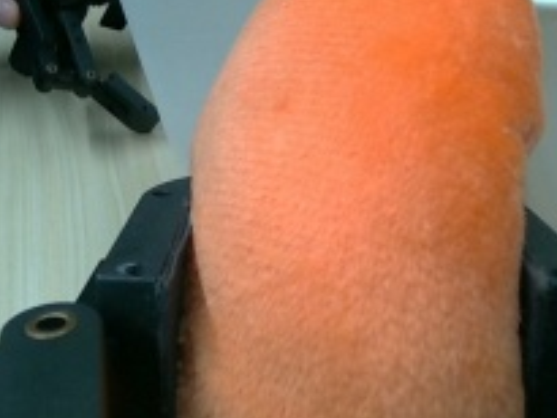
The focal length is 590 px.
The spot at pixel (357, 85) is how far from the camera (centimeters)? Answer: 7.2 cm
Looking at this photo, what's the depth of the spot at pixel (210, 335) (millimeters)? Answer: 75 mm
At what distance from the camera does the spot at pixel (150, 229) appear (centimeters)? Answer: 8.5 cm
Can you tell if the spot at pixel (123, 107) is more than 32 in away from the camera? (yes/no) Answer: no
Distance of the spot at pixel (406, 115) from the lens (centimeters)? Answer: 7.0 cm
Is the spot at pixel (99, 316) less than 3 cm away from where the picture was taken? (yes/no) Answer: no
